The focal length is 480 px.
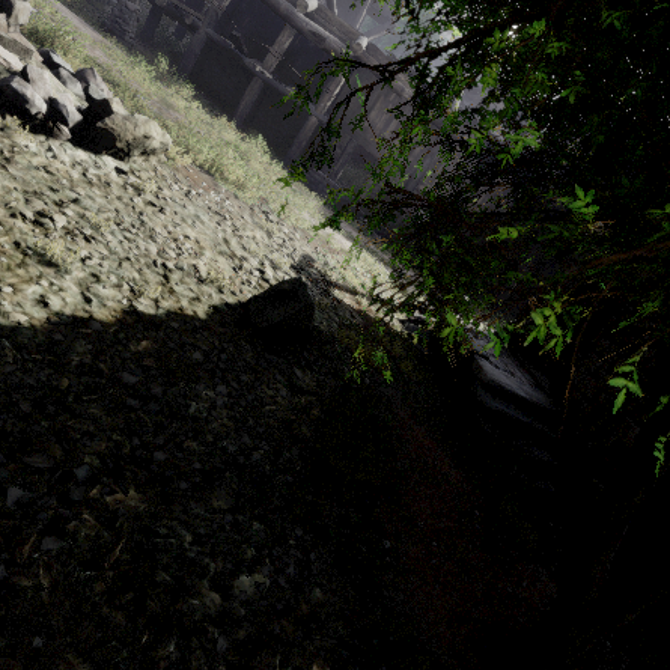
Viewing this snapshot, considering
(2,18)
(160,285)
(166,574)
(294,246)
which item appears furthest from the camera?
(294,246)

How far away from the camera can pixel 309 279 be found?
35.3ft

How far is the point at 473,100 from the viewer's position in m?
37.8

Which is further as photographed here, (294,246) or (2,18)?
(294,246)

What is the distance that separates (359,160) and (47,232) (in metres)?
26.7

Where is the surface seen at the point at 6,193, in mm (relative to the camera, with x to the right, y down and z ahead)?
(-4045, -1731, 6544)

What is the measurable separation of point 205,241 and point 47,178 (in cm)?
244

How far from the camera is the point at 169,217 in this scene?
8.82 metres

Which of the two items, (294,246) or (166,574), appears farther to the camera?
(294,246)

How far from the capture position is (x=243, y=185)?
13231 mm

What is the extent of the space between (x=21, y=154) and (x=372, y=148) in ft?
54.0

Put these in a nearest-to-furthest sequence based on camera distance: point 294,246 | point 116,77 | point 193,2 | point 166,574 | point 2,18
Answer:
point 166,574 < point 2,18 < point 294,246 < point 116,77 < point 193,2

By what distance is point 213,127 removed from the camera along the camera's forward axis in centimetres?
1616

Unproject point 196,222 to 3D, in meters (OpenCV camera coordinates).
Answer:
(-2.51, -2.06, 9.40)

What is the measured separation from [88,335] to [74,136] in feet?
15.3

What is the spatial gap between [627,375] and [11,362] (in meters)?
10.3

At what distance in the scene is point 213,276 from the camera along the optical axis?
8.13 meters

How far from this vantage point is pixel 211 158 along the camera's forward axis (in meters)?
12.6

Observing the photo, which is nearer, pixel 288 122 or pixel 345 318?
pixel 345 318

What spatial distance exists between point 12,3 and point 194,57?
9.88 meters

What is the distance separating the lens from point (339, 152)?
21.8 m

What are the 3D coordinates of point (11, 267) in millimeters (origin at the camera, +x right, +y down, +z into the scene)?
(-3435, -699, 5564)

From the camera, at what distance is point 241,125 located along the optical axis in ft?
67.0
